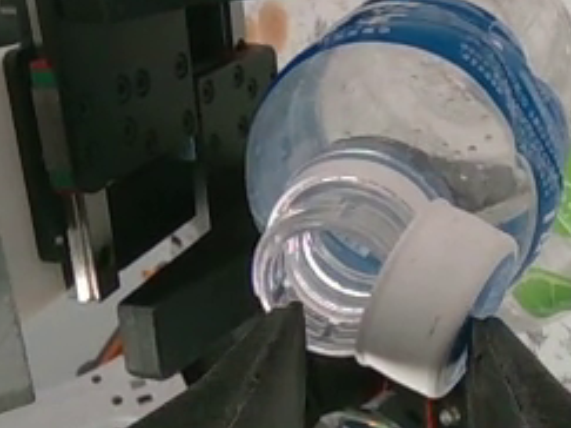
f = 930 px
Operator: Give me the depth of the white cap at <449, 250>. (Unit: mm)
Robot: 143 mm
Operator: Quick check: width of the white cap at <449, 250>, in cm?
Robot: 1.5 cm
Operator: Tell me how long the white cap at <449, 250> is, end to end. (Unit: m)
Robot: 0.029 m
